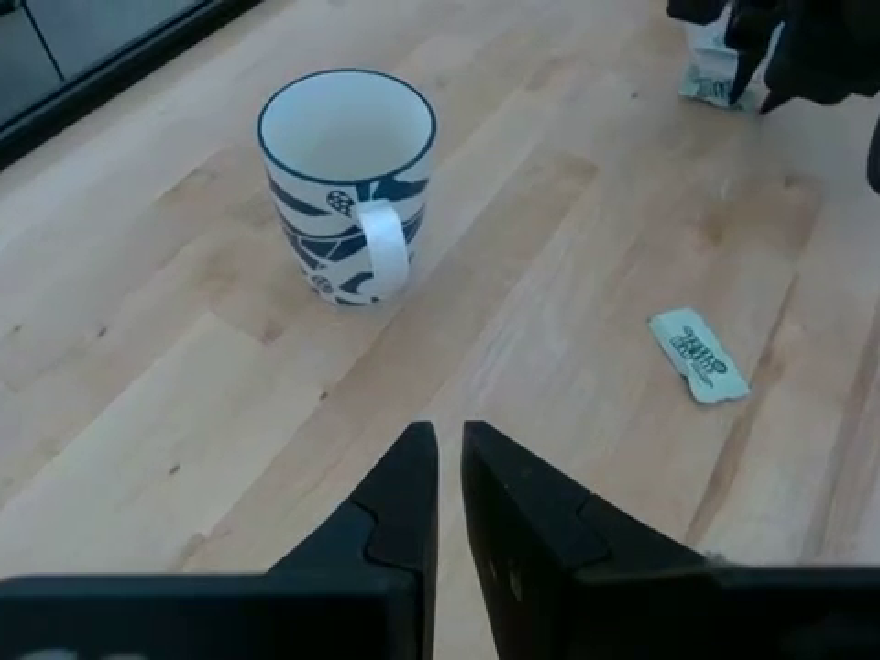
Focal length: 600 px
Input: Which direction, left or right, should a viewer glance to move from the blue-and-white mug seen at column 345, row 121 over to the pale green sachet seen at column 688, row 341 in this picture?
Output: Right
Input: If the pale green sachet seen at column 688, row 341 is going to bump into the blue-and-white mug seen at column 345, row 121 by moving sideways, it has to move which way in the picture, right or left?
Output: Left
